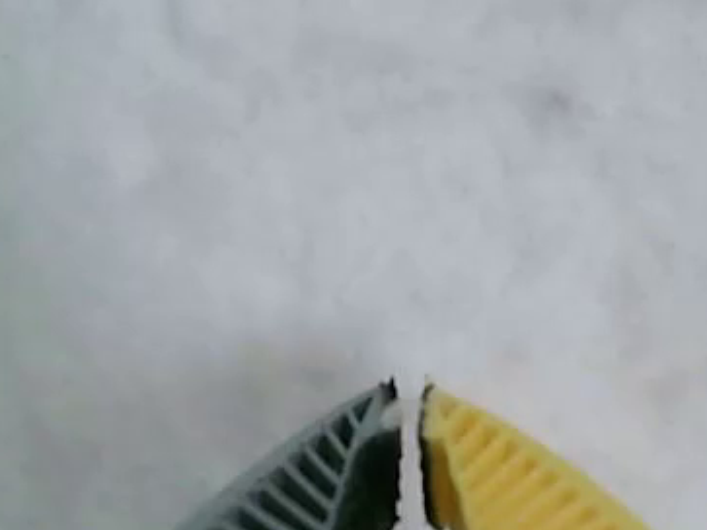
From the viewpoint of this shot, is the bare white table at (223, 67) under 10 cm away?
No.
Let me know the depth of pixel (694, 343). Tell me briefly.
Maybe 14 cm.
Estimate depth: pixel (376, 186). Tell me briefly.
Depth: 15 cm.
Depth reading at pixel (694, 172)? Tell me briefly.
Somewhere near 15 cm.
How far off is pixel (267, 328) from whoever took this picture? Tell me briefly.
Approximately 15 cm.
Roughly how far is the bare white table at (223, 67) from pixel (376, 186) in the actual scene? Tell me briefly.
Roughly 4 cm in a straight line.
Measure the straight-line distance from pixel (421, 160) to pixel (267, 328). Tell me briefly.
It's about 4 cm.
